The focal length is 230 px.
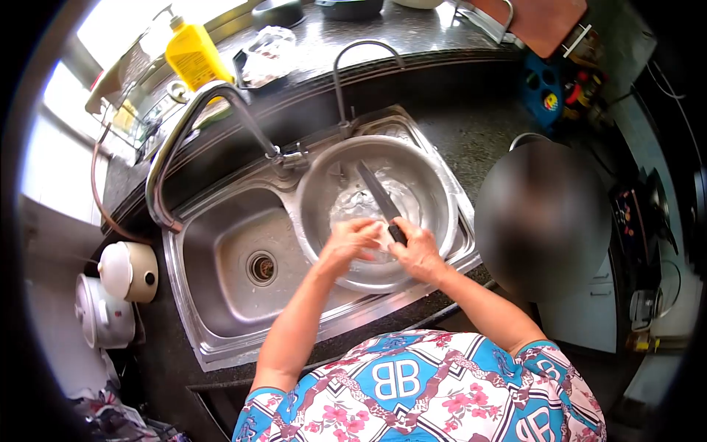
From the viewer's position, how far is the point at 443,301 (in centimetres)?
43.5

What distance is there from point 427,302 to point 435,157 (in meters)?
0.327

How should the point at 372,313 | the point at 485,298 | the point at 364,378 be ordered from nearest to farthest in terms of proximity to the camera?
the point at 364,378
the point at 485,298
the point at 372,313

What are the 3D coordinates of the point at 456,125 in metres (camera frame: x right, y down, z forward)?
(0.243, -0.258, 0.527)

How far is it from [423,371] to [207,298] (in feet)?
2.196

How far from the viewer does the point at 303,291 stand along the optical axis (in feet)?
1.021

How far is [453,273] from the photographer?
0.326 meters

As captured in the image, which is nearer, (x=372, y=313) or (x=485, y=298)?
(x=485, y=298)

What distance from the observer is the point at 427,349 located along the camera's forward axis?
0.694 feet

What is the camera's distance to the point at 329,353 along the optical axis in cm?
41.2

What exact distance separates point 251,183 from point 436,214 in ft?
1.489

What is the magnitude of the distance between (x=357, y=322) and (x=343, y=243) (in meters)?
0.191

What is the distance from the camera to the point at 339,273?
33.8cm

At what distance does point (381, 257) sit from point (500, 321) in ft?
0.946

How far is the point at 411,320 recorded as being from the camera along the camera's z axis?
0.425m

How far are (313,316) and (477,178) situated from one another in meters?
0.465

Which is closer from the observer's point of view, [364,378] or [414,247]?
[364,378]

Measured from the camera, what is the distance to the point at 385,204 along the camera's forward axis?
43.4 cm

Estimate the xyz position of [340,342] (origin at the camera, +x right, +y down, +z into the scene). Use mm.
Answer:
(-50, 245, 417)

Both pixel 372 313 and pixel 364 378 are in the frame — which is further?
pixel 372 313

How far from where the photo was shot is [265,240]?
0.651 m

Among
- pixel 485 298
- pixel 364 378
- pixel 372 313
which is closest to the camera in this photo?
pixel 364 378

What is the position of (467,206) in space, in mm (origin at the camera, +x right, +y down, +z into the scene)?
(235, -37, 481)
